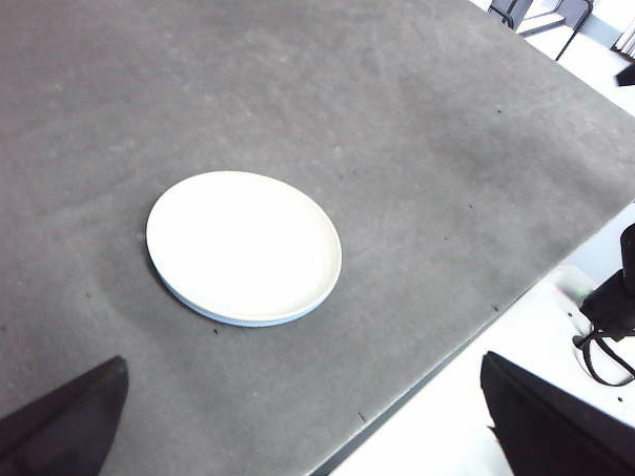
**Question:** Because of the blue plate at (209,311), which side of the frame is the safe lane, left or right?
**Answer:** Right.

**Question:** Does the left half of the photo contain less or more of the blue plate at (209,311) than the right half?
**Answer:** More.

